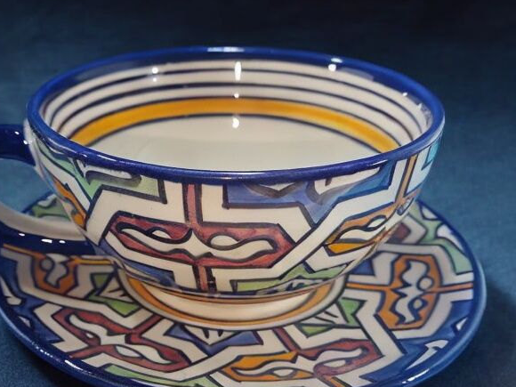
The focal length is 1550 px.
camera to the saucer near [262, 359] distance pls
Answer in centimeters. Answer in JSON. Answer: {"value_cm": 45.8}
